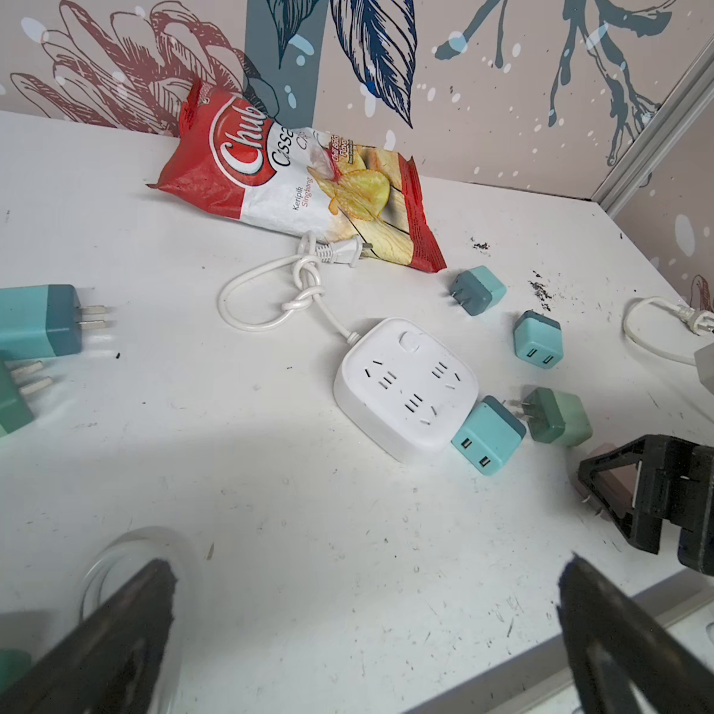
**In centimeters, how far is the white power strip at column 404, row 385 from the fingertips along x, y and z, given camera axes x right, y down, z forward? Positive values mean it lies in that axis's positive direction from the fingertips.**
(3.1, -2.5, 20.7)

